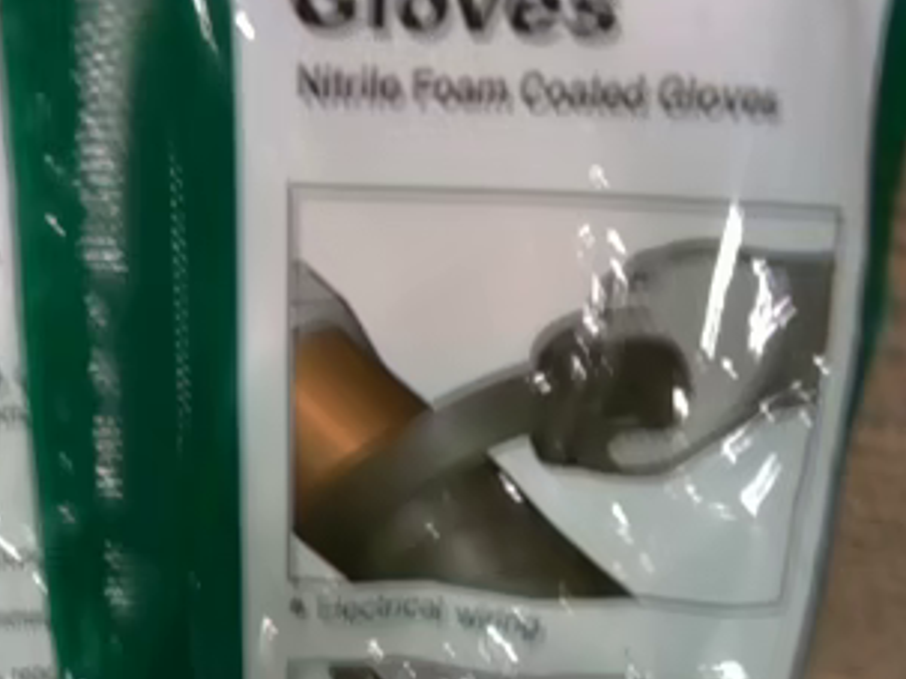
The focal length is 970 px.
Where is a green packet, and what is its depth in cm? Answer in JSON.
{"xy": [455, 198], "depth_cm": 9.6}
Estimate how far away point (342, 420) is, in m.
0.101
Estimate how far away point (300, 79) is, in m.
0.093
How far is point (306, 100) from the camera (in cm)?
9.3
